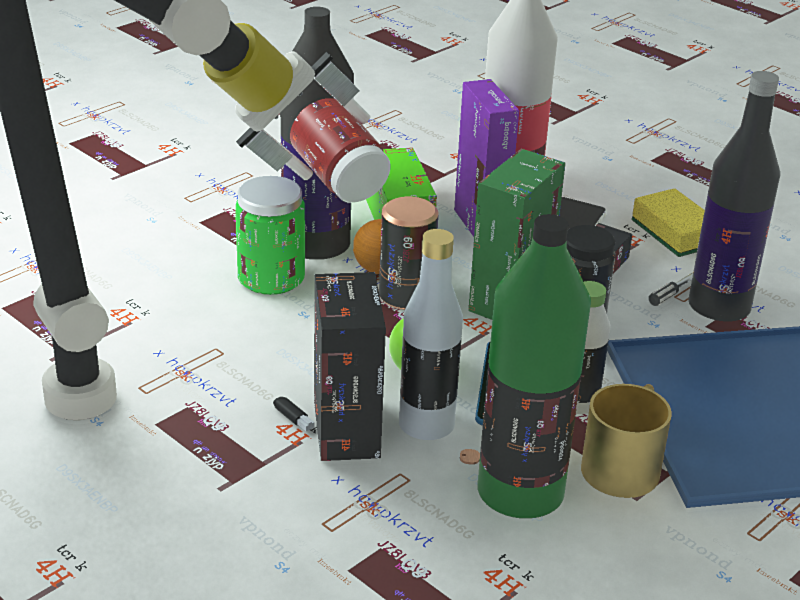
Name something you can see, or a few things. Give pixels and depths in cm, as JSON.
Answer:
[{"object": "bottle", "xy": [533, 377], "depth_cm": 127.0}, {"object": "box", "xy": [482, 142], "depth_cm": 172.1}]

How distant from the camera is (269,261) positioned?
164.2cm

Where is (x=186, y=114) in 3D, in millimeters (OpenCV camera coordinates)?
(-316, -275, 2064)

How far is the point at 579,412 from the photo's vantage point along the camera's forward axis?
59.24 inches

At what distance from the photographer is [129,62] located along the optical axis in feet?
7.242

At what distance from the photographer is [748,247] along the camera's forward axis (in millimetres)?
1608

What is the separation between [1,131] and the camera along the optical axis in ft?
6.553

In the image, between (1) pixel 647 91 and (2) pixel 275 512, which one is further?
(1) pixel 647 91

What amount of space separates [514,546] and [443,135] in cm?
85.3

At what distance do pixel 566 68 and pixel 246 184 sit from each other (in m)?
0.792

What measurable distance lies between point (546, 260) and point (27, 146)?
1.604 ft

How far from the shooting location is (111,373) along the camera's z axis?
147.8 centimetres

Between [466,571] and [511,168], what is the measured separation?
50.3 cm

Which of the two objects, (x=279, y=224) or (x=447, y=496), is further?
(x=279, y=224)

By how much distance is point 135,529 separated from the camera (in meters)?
1.332

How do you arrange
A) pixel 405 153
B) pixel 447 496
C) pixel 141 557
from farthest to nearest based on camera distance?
pixel 405 153, pixel 447 496, pixel 141 557

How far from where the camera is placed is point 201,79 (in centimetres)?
216.6

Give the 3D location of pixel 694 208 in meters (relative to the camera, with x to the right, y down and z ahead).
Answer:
(0.385, -0.119, 1.819)
